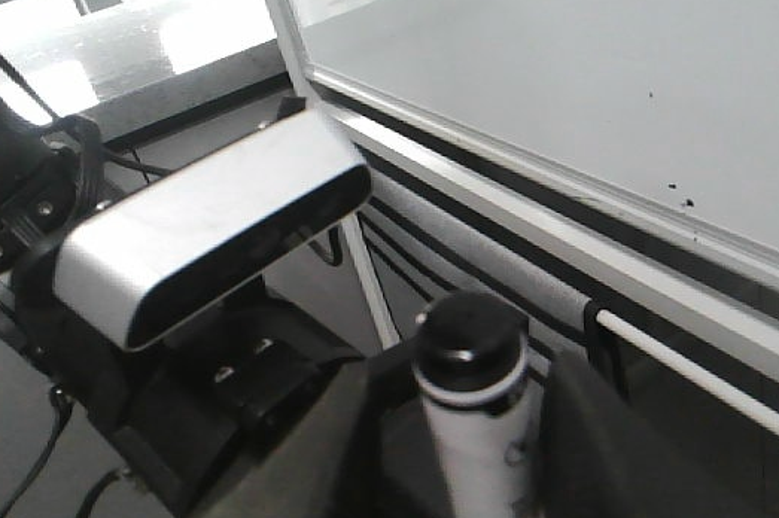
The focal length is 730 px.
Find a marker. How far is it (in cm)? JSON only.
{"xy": [471, 365], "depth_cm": 8.8}
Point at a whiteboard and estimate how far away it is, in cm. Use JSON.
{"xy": [712, 34], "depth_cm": 29.9}
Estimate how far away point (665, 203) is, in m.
0.370
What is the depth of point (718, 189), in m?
0.334
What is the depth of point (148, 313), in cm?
15.5
